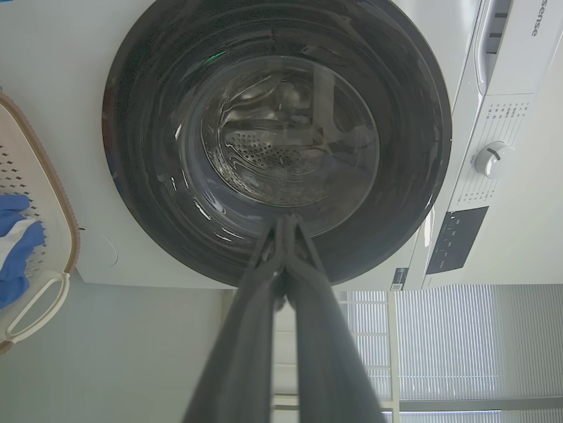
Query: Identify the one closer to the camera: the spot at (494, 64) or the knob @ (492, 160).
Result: the spot at (494, 64)
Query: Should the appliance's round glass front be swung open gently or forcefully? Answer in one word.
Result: Gently
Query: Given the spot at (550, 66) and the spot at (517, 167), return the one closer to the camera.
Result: the spot at (550, 66)
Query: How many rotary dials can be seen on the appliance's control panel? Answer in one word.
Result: One
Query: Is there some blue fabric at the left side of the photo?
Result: Yes, there is some blue fabric at the left side.
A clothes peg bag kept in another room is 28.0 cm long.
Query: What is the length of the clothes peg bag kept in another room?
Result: The clothes peg bag is 28.0 cm long.
